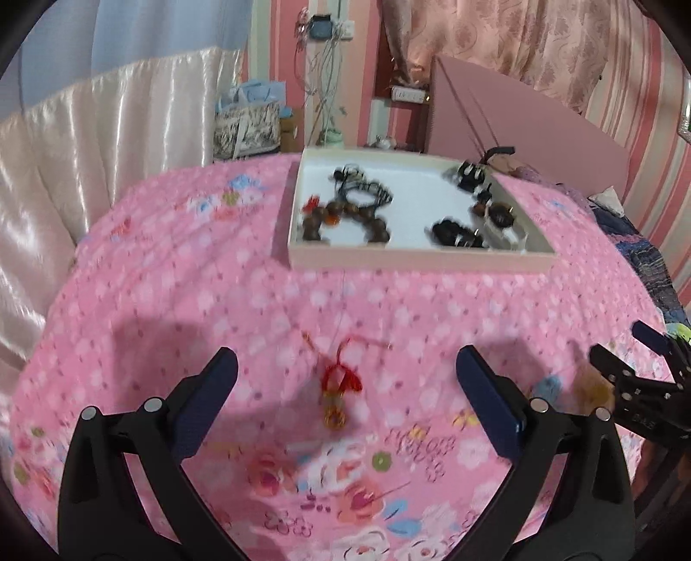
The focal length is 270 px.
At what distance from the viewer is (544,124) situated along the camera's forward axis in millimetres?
948

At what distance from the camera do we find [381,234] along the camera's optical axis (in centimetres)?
28.3

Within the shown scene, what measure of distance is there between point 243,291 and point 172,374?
101mm

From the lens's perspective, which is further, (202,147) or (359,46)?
(359,46)

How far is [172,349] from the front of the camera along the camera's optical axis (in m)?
0.181

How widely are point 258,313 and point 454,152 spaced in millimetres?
1146

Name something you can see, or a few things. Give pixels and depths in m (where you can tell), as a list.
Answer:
- brown bead bracelet [345, 220]
- red knotted charm [339, 388]: 0.181 m
- black scrunchie [453, 231]: 0.300 m
- white tray [414, 261]: 0.255 m

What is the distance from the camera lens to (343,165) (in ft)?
1.349

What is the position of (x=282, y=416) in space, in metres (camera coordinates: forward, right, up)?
(0.162, -0.043, -0.098)

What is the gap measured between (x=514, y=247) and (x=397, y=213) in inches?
6.20

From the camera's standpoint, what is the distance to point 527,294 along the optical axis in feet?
0.845

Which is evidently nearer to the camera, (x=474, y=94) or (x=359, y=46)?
(x=359, y=46)

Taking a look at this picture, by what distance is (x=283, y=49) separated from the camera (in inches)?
30.41

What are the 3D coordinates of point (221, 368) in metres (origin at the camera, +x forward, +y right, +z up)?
(0.091, -0.048, -0.036)

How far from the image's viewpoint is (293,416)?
0.537ft

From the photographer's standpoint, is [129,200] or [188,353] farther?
[129,200]

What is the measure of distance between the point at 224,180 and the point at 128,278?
0.214 metres

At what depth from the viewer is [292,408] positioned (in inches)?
6.58
